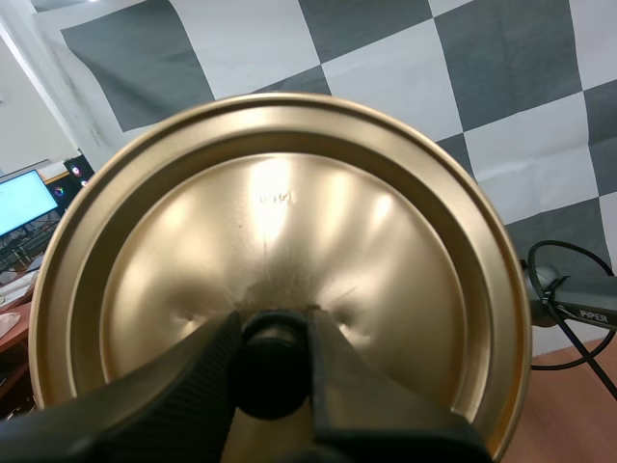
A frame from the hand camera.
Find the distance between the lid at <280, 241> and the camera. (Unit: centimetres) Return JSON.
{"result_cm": 14.7}
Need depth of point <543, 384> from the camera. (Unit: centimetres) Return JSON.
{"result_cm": 57.1}
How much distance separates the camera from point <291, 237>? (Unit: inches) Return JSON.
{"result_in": 5.8}
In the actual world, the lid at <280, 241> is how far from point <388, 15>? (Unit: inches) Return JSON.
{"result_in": 18.2}
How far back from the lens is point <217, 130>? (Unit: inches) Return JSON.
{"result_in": 5.9}
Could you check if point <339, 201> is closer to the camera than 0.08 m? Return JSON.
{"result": false}
